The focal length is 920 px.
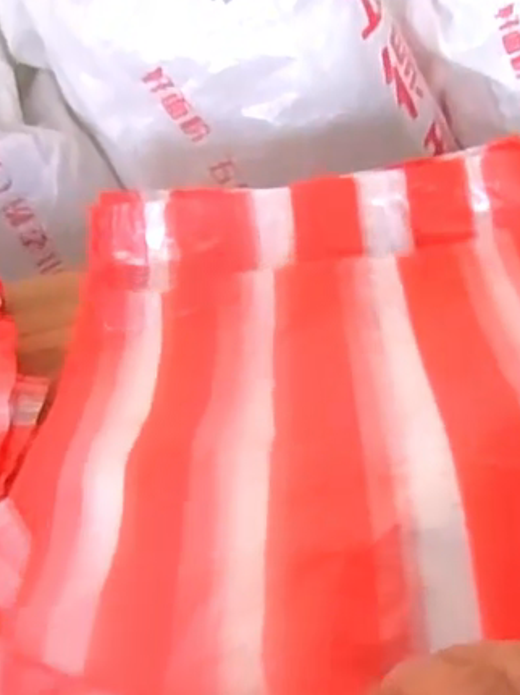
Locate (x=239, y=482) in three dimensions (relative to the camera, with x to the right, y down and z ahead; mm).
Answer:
(-8, 59, 403)

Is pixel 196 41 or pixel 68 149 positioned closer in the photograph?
pixel 196 41

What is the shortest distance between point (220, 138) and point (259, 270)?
24.4cm

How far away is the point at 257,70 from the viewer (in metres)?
0.763

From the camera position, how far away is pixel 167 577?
36.9 cm

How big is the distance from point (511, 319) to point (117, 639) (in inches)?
10.41

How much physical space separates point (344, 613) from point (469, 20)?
2.137 ft

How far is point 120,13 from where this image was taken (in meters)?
0.725

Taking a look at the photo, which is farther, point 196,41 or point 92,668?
point 196,41

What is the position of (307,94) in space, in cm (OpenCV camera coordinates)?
(4.1, -21.0, 77.2)

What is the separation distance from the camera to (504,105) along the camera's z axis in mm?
845

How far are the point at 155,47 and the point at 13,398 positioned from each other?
12.76 inches

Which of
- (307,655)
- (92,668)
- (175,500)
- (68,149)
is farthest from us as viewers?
(68,149)

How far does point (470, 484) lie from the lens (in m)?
0.378

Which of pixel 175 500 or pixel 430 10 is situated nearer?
pixel 175 500

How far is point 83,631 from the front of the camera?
1.203 feet

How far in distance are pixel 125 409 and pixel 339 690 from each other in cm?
24.4

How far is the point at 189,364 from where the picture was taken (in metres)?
0.538

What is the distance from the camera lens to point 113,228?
24.19 inches

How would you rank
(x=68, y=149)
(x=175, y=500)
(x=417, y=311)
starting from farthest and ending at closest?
(x=68, y=149) > (x=417, y=311) > (x=175, y=500)

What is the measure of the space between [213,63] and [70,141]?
0.153 m

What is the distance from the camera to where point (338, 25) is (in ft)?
2.474

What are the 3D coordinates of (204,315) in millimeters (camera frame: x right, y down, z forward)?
(-32, -19, 569)
